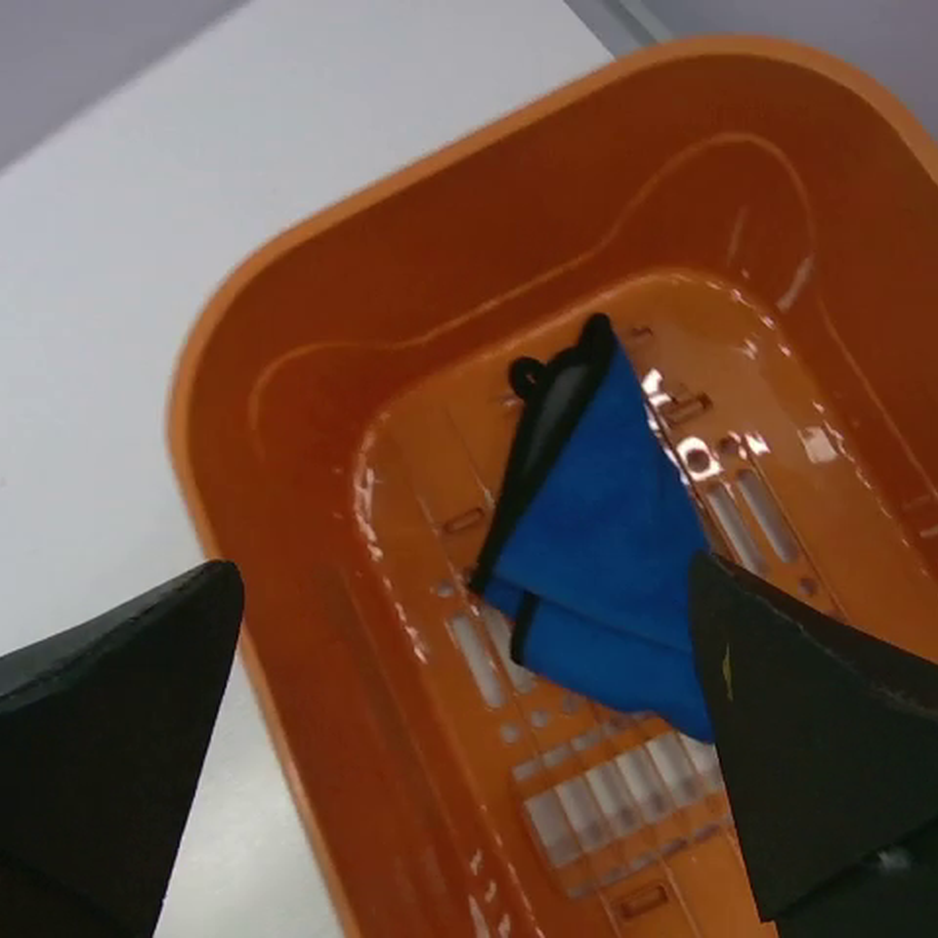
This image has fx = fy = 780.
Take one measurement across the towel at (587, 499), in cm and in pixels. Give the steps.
True size ≈ 18.6 cm
Endpoints: (584, 327), (591, 698)
Size in pixels = √((591 − 584)² + (698 − 327)²) = 371 px
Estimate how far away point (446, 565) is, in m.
0.394
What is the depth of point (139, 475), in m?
0.456
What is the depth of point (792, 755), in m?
0.097
